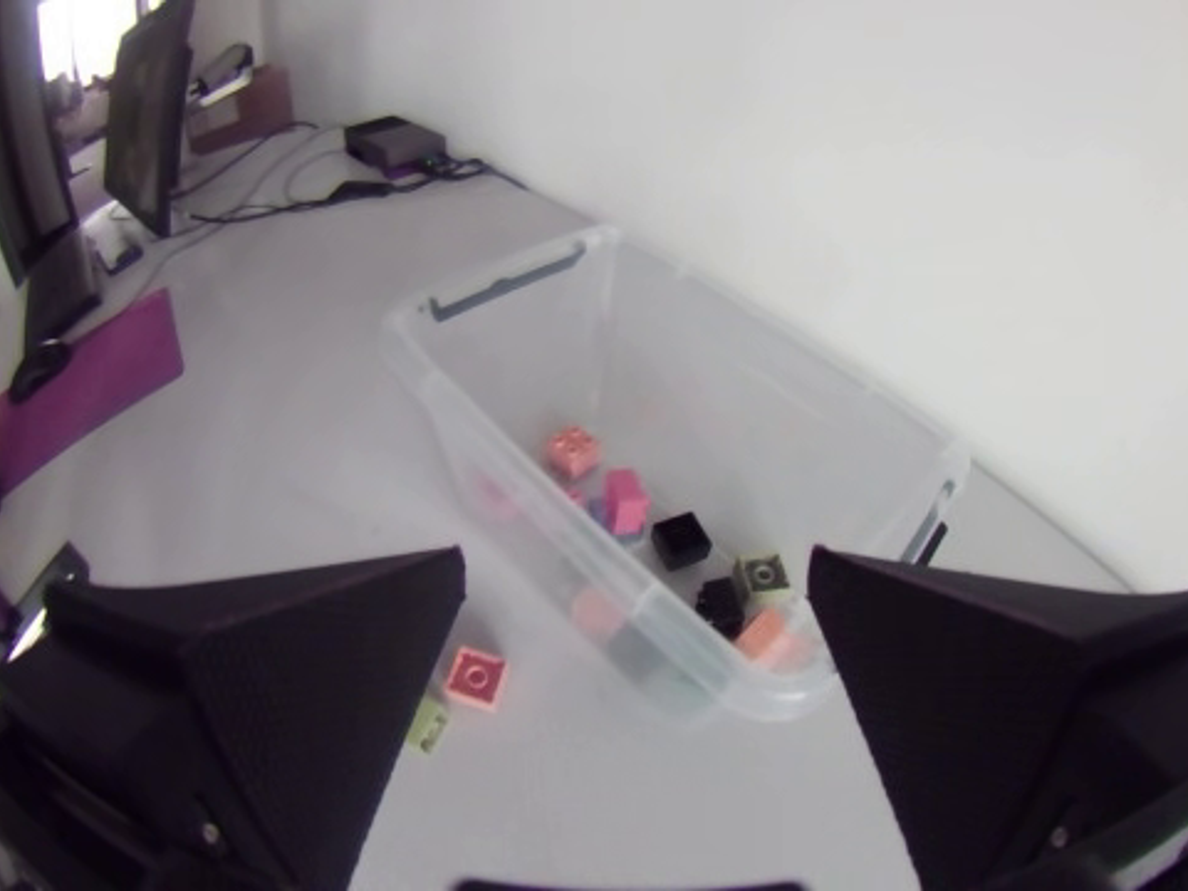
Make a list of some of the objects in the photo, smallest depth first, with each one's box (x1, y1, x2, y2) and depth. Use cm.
- red toy block: [446, 646, 507, 710]; 30.4 cm
- black toy block: [695, 577, 745, 641]; 34.6 cm
- pink toy block: [604, 468, 648, 537]; 36.8 cm
- clear plastic bin: [381, 228, 970, 720]; 37.1 cm
- black toy block: [651, 512, 713, 572]; 38.6 cm
- pink toy block: [547, 426, 601, 480]; 42.8 cm
- brown box: [186, 64, 295, 153]; 147.7 cm

